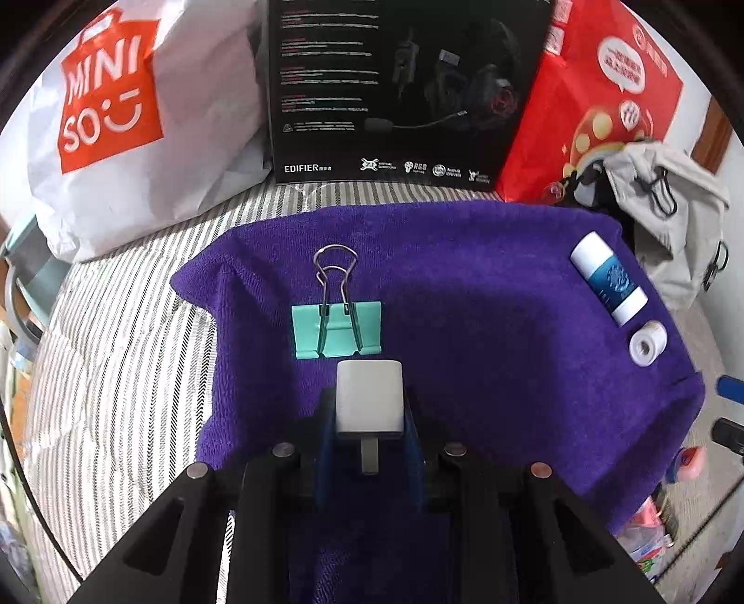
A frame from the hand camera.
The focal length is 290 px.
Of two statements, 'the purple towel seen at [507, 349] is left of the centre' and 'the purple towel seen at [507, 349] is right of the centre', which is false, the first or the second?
The first.
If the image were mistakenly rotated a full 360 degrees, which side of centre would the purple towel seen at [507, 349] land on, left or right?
Right.
